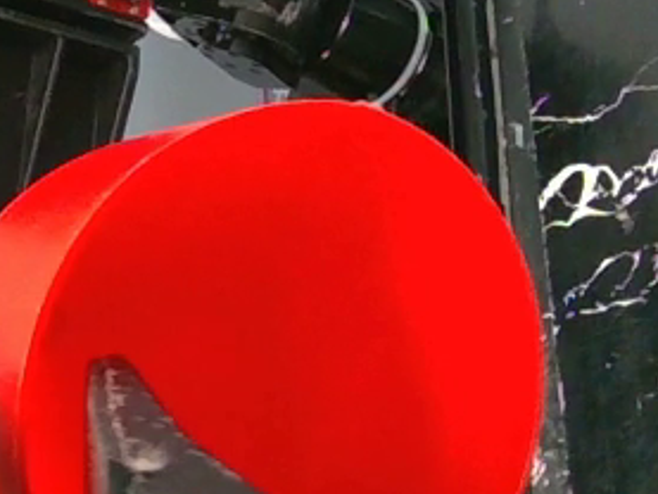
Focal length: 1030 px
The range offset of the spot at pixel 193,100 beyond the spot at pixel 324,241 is 57.3 centimeters.
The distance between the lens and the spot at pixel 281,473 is 16.2 centimeters.
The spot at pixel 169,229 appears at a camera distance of 14.8 centimeters.
